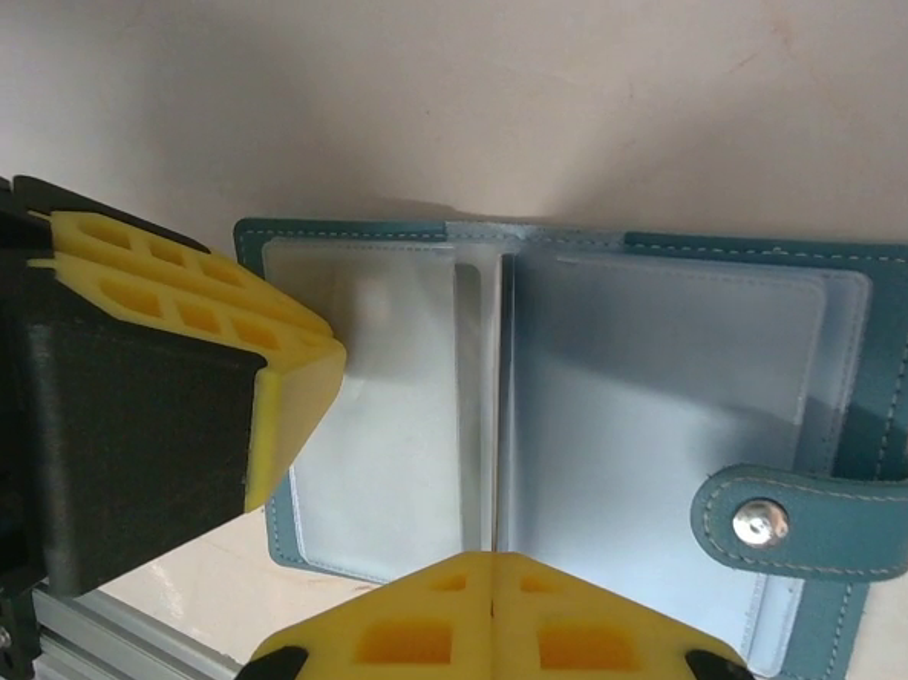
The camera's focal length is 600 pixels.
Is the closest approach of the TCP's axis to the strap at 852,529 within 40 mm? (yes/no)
No

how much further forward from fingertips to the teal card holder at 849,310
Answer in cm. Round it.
4

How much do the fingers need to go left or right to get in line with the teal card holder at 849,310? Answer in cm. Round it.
right: 7

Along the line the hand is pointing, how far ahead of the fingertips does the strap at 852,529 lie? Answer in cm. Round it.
2

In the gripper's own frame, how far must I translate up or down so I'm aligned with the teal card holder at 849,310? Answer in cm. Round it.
up: 3

